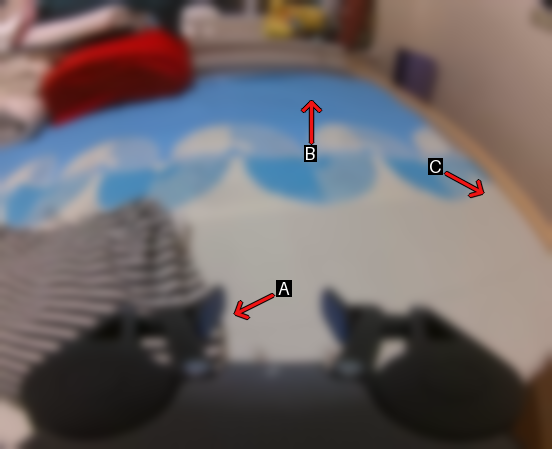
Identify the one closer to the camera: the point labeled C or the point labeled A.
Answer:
The point labeled C and the point labeled A differ in depth, and the closer of them is the point labeled A.
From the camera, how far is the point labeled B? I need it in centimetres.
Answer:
Looking through the camera, the point labeled B is about 75.1 cm away.
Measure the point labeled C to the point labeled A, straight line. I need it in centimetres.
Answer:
The vector from the point labeled C to the point labeled A has a length of 61.3 cm.
